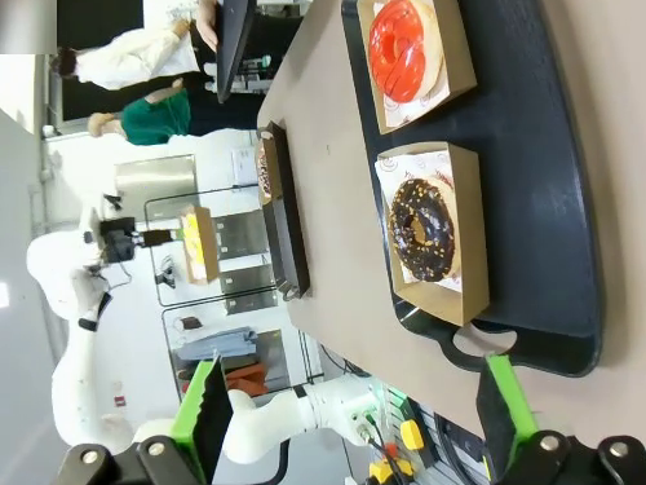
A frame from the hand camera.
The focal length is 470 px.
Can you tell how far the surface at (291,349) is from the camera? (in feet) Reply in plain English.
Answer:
14.4 feet or so.
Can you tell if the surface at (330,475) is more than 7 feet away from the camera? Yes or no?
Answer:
yes
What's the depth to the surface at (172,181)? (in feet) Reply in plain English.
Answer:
13.7 feet, roughly.
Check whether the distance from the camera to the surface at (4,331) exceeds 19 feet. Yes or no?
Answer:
no
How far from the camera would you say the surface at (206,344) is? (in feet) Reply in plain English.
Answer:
It's about 13.9 feet away.
